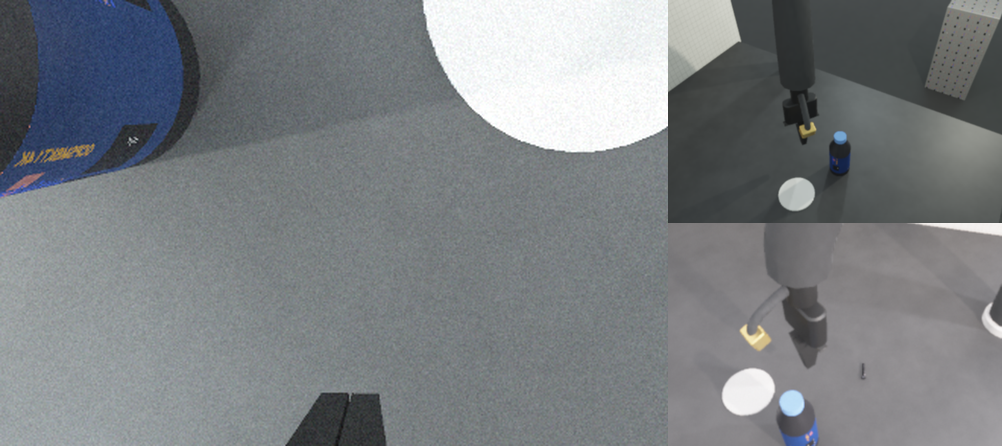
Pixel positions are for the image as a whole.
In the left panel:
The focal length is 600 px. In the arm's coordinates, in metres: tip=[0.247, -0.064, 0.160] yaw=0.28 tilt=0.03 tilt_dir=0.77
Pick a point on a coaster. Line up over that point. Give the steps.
Coaster: at (589, 29)
Spot straight below the gripper: (362, 320)
Offset right in the image: about 0.062 m
Offset up in the image: about 0.084 m
Image right, in the arm's axes = (cos(yaw), sin(yaw)) = (cos(0.28), sin(0.28)) = (0.961, 0.276)
Image up, in the arm's axes = (-sin(yaw), cos(yaw)) = (-0.276, 0.961)
Move = offset right * image right + offset up * image up = 0.062 * (0.961, 0.276) + 0.084 * (-0.276, 0.961) = (0.036, 0.098) m
Goal = tip + move = (0.247, -0.064) + (0.036, 0.098) = (0.283, 0.034) m
Length of the move = sqrt(0.036^2 + 0.098^2) = 0.104 m
Lined up before the move (within 0.02 m)? 0.104 >= 0.02, so no
